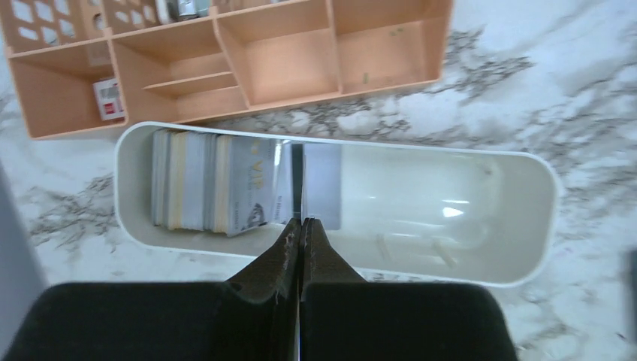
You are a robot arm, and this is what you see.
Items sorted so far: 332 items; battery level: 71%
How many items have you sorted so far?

332 items

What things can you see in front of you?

I can see a white container holding a row of thin, flat items, an orange-brown divided organizer, a marbled surface and my black gripper.

Please verify whether the lens is less than 0.17 m from the spot at pixel (326, 42). Answer yes or no.

no

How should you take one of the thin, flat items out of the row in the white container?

Pinch it gently by its faces and lift it straight up so that it doesn't bend or knock over the others.

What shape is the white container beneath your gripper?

Long rectangle with rounded corners

Estimate the camera's range to the long white plastic tray near (450, 265). Reply in plain English.

0.304 m from the camera.

